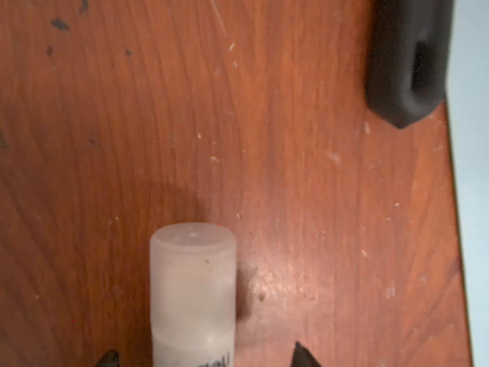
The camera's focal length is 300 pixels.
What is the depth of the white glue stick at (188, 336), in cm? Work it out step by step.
Real span ≈ 2.3 cm
Edges: (152, 336), (234, 336)
Span in pixels = 234 - 152 = 82 px
Distance from the camera = focal length × real span / span in pixels = 300 × 2.3 / 82 = 8.4 cm
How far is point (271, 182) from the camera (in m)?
0.11
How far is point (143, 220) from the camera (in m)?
0.10
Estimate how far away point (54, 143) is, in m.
0.09
